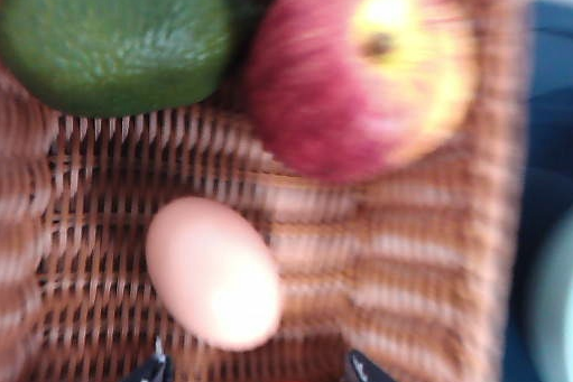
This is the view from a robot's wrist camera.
| true length of the egg located at (214, 275) | 6.0 cm |
| less depth (the egg located at (214, 275) vs the apple located at (361, 81)) | the apple |
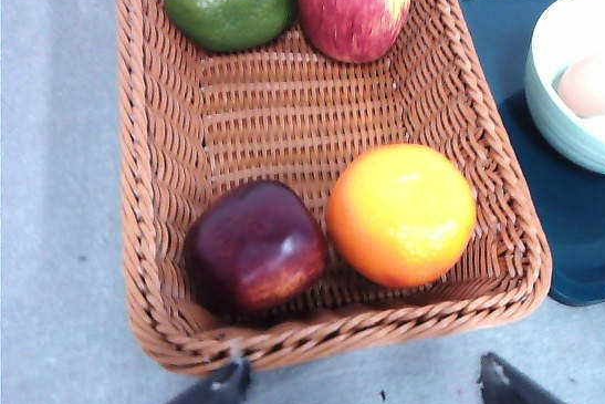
| less depth (the basket located at (285, 114) vs the dark red apple located at (257, 247)) | the dark red apple |
